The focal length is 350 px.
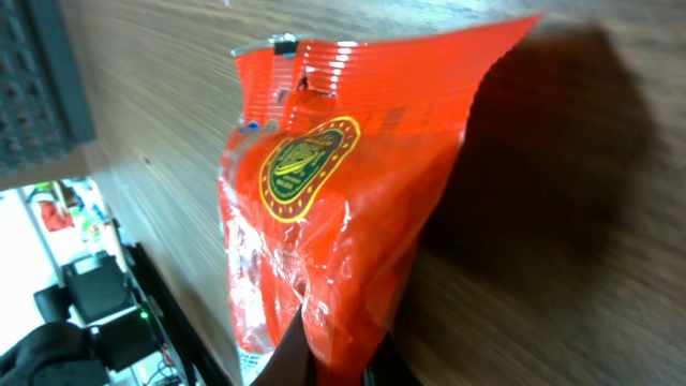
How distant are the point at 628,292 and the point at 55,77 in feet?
2.020

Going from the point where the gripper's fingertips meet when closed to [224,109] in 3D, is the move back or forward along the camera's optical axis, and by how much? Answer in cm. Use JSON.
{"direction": "forward", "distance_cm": 7.5}

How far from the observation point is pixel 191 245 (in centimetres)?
29.8

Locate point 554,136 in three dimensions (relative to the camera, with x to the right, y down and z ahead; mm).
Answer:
(41, -11, 66)

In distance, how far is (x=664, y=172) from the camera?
0.184 ft

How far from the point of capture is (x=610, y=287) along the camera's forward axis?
67 mm

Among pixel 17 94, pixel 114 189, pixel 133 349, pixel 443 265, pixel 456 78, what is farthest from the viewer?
pixel 114 189

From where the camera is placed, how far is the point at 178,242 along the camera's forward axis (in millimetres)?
335

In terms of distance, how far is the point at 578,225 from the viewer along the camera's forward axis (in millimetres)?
68

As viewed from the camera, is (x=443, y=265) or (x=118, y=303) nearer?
(x=443, y=265)

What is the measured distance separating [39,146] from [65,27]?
0.171 metres

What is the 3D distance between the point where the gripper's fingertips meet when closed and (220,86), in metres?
0.125

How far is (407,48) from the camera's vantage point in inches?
2.81

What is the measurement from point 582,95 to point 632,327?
4.5 centimetres

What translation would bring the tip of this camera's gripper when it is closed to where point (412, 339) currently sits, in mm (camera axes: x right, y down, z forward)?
(24, 14, 22)

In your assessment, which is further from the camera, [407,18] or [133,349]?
[133,349]

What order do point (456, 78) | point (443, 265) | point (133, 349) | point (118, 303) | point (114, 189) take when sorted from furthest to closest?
point (118, 303) → point (114, 189) → point (133, 349) → point (443, 265) → point (456, 78)

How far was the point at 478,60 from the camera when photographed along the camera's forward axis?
0.061 meters

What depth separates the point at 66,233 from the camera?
2.160m

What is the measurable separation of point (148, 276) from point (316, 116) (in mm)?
496

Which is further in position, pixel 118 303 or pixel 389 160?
pixel 118 303

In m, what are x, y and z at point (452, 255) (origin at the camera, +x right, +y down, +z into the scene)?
(0.030, 0.017, 0.093)

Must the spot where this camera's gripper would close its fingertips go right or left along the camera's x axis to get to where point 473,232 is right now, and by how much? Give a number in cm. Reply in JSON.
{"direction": "right", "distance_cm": 3.3}

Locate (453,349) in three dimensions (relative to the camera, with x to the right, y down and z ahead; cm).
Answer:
(3.4, 4.7, 10.3)

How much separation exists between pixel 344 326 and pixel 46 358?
0.430 m

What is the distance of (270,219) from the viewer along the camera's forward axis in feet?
0.262
